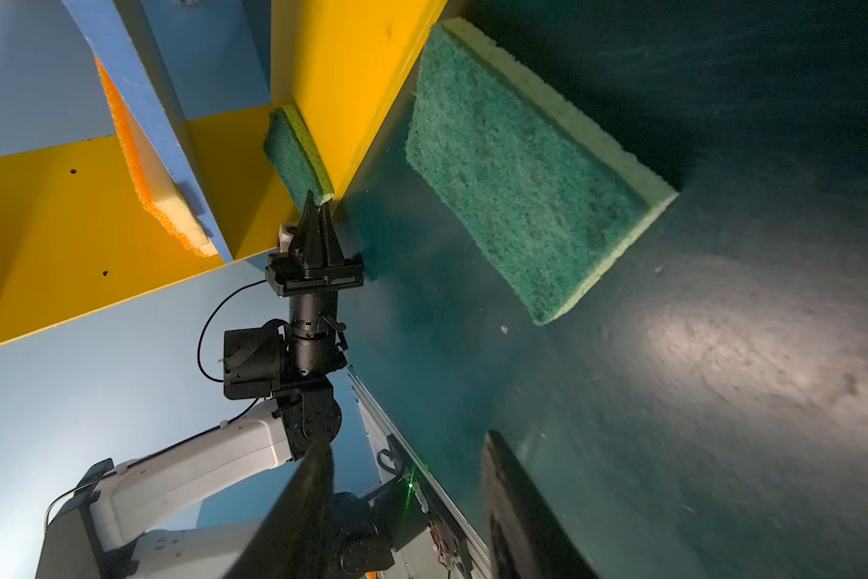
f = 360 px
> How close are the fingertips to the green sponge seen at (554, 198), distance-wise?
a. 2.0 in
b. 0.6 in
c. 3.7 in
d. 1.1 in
c.
